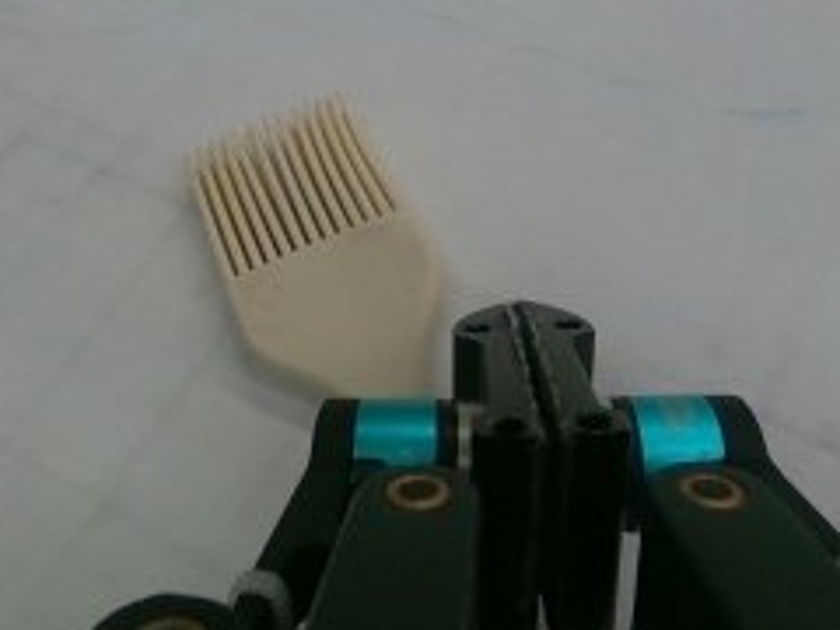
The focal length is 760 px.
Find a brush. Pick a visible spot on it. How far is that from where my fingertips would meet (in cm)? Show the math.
Where the fingertips would meet: pixel (497, 386), depth ≈ 11.2 cm
Brush: pixel (316, 253), depth ≈ 12.4 cm
Forward = object depth - fingertip depth = 12.4 - 11.2 = 1.2 cm
Right of the fingertips ≈ -2.9 cm
Down from the fingertips ≈ -2.1 cm
Straight-line distance = sqrt(forward^2 + right^2 + down^2) = sqrt(1.2^2 + (-2.9)^2 + (-2.1)^2) = 3.8 cm
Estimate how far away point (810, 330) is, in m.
0.12
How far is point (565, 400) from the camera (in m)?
0.08
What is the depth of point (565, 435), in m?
0.08
